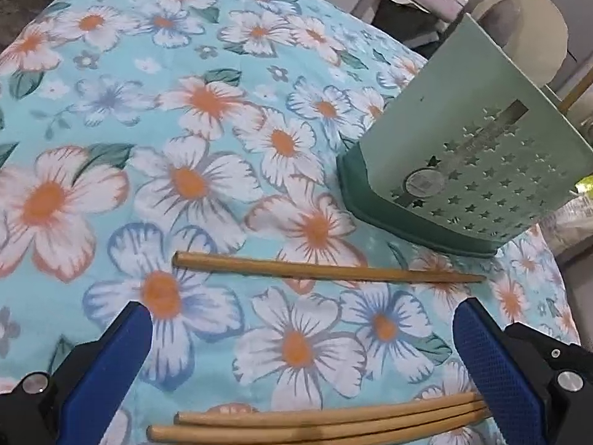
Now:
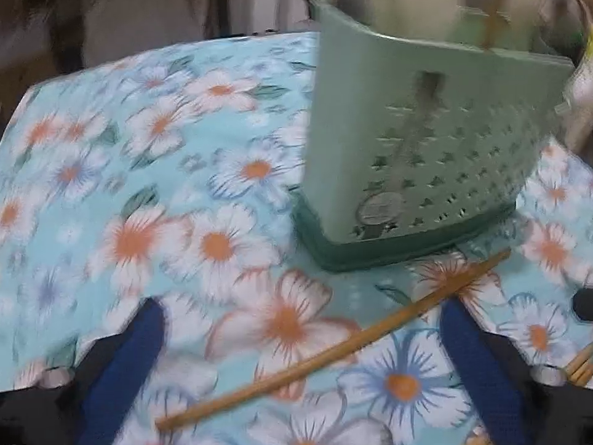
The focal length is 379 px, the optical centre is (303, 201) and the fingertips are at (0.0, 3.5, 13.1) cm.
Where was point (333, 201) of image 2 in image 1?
[388, 160]
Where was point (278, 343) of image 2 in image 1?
[305, 241]
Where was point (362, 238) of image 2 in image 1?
[394, 200]
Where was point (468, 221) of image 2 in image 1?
[465, 238]
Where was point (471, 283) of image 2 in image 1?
[452, 283]
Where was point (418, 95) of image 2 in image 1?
[504, 114]
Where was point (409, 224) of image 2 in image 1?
[431, 211]
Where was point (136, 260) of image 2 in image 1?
[209, 116]
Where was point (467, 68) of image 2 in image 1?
[543, 116]
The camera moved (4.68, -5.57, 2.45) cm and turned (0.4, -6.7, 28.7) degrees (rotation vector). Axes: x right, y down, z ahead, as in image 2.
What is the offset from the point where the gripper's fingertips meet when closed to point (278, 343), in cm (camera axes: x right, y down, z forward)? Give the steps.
Match in image 1: (305, 241)
Lens distortion: small
Corrected for the turn = (305, 241) rotated by (-0.4, 6.7, -28.7) degrees = (368, 227)
Disparity in y = 227 - 343 = -116 px
Pixels from centre = 227 - 201 = 26 px
Depth = (focal length * move down - pixels from centre * move ahead) / disparity = (379 * (-5.57) - 26 * 2.45) / (-116) = (-2111.03 - 63.7) / (-116) = -2174.73 / (-116) = 18.7 cm
Right of the camera ~ -1.3 cm
Down from the camera ~ 7.4 cm
From the fingertips = (right, down, depth) - fingertips = (-1.3, 7.4, 18.7) - (0.0, 3.5, 13.1) = (-1.3, 3.9, 5.6) cm
Would the fingertips close on that exact spot? no
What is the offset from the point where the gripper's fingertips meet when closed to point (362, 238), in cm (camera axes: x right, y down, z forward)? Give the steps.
Match in image 1: (394, 200)
Lens distortion: small
Corrected for the turn = (394, 200) rotated by (-0.4, 6.7, -28.7) degrees = (429, 146)
Disparity in y = 146 - 238 = -92 px
Pixels from centre = 146 - 201 = -55 px
Depth = (focal length * move down - pixels from centre * move ahead) / disparity = (379 * (-5.57) - (-55) * 2.45) / (-92) = (-2111.03 - (-134.75)) / (-92) = -1976.28 / (-92) = 21.5 cm
Right of the camera = (x - centre x) * depth / focal length = (362 - 303) * 21.5 / 379 = 3.3 cm
Down from the camera = (y - centre y) * depth / focal length = (238 - 201) * 21.5 / 379 = 2.1 cm
From the fingertips = (right, down, depth) - fingertips = (3.3, 2.1, 21.5) - (0.0, 3.5, 13.1) = (3.3, -1.4, 8.4) cm
Would the fingertips close on that exact spot? no
